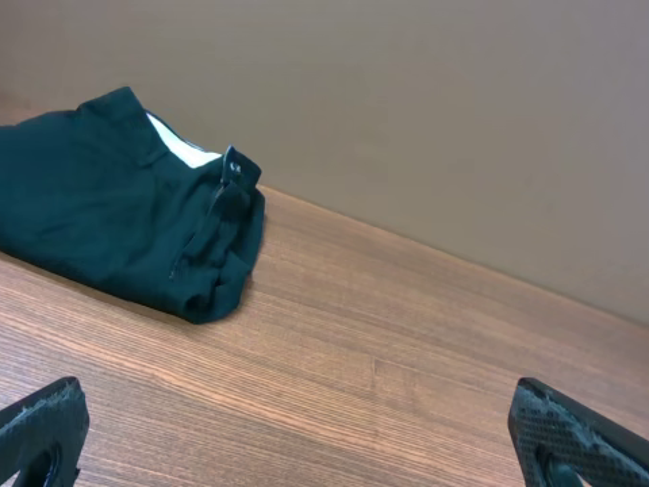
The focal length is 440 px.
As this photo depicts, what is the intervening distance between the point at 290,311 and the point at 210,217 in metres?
0.112

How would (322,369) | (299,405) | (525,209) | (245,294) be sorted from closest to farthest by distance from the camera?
(299,405) → (322,369) → (245,294) → (525,209)

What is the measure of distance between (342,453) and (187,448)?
0.337 ft

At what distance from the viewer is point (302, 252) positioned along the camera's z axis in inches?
19.67

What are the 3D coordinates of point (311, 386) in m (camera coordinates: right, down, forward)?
(-0.010, 0.109, 0.334)

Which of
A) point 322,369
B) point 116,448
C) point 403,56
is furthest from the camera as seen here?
point 403,56

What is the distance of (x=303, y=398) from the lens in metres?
0.321

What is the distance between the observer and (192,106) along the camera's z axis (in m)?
0.563

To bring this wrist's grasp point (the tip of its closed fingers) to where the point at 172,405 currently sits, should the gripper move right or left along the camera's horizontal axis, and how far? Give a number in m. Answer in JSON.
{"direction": "left", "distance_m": 0.092}

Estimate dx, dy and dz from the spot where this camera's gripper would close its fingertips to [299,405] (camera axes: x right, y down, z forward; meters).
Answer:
(-0.012, 0.082, 0.220)

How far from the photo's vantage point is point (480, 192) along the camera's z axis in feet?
1.965

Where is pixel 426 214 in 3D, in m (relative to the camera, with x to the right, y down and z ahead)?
(0.142, -0.041, 0.621)

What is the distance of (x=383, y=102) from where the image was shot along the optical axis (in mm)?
545

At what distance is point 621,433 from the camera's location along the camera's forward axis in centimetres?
7.0

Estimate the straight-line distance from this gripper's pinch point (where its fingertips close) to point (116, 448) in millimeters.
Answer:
199

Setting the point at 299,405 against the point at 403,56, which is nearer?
the point at 299,405

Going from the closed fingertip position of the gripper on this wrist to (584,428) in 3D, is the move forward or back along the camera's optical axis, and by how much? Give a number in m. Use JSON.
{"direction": "back", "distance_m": 0.021}

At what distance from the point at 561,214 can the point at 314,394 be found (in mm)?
457

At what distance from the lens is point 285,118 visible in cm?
56.4

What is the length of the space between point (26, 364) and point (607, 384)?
1.842 feet

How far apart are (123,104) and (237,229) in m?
0.208

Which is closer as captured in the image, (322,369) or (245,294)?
(322,369)

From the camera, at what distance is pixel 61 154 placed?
15.51 inches

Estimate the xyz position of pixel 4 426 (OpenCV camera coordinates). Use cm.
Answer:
(-5.2, 3.0, 6.8)

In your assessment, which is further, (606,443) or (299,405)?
(299,405)

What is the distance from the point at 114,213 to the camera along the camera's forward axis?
1.210 ft

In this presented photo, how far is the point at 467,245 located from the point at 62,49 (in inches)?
23.63
